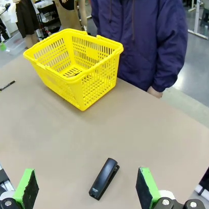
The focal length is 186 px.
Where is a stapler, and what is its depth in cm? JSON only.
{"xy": [104, 178], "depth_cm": 47.0}
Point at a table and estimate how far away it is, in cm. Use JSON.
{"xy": [73, 140], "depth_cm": 62.8}
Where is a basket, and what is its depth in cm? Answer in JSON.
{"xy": [72, 67], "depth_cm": 90.1}
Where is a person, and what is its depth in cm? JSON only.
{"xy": [141, 32], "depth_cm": 61.7}
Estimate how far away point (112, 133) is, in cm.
61.5
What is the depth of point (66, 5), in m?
1.926
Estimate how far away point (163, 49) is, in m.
0.630
